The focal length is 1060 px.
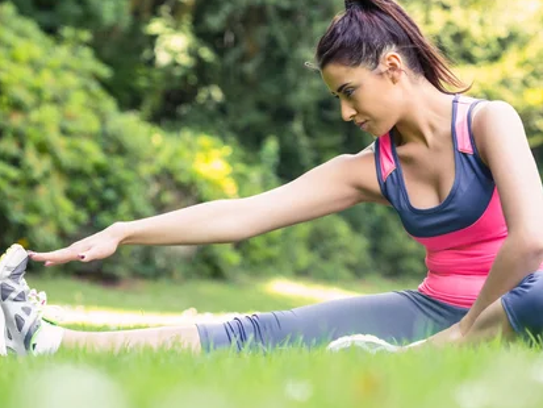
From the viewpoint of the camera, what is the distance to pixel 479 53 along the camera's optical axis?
19836 mm

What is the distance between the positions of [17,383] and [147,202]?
35.7 feet

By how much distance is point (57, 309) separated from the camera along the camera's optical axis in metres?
4.42

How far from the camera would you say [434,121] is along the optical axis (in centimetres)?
429

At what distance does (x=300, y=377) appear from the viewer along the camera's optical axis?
2597mm

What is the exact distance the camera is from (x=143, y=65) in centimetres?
1888

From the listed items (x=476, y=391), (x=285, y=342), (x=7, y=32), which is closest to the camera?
(x=476, y=391)

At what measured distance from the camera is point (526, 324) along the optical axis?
12.1 feet

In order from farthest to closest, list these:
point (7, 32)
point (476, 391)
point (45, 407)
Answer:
point (7, 32) → point (476, 391) → point (45, 407)

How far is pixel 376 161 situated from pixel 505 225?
63 centimetres

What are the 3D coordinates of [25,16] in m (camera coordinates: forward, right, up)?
(16.88, -3.95, 3.01)

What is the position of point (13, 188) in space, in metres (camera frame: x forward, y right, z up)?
(11.19, -2.74, 0.16)

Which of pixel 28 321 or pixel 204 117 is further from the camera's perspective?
pixel 204 117

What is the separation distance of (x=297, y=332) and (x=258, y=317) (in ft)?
0.57

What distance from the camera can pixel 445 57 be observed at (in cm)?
452

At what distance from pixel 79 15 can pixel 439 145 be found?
44.7ft

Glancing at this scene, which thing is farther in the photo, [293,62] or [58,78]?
[293,62]

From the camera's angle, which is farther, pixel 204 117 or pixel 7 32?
pixel 204 117

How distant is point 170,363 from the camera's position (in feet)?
9.70

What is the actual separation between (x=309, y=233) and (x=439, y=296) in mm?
14219

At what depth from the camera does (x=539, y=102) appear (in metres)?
19.7

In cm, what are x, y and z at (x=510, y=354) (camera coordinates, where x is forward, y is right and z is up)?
(304, 68, -43)

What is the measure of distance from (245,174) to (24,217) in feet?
17.5
